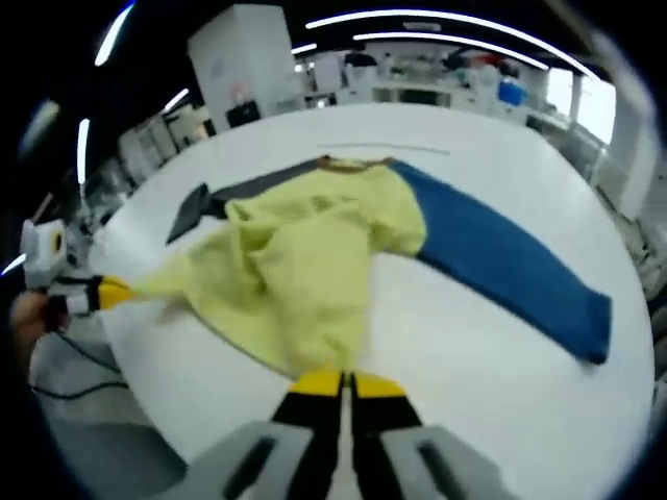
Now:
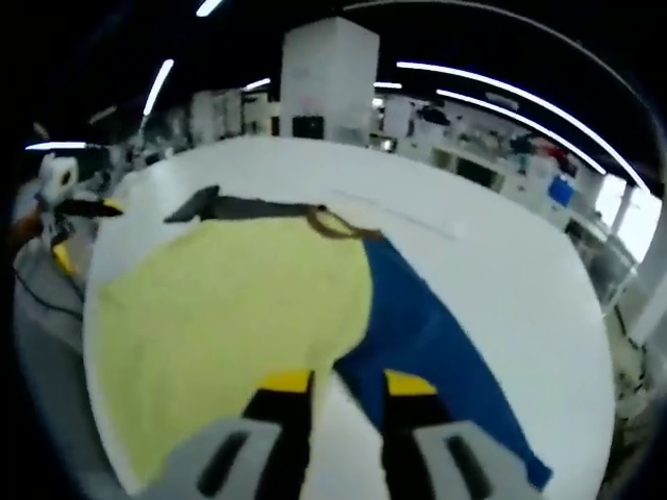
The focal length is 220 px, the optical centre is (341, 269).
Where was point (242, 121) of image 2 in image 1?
[174, 141]
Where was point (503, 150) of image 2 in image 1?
[437, 71]
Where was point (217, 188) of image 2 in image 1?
[205, 186]
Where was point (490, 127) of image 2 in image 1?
[416, 54]
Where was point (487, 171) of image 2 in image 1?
[431, 93]
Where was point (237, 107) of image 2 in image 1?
[163, 131]
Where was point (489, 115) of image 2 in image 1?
[413, 42]
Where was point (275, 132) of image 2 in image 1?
[213, 134]
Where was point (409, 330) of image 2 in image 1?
[460, 219]
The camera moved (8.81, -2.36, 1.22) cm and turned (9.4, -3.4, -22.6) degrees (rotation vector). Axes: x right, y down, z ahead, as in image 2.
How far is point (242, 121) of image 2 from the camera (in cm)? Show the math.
Same point in image 1: (174, 141)
Lens distortion: too large to triangulate
Depth by eye ≈ 426.0 cm
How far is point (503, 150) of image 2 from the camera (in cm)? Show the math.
Same point in image 1: (437, 71)
Lens distortion: too large to triangulate
Depth by eye ≈ 284.5 cm
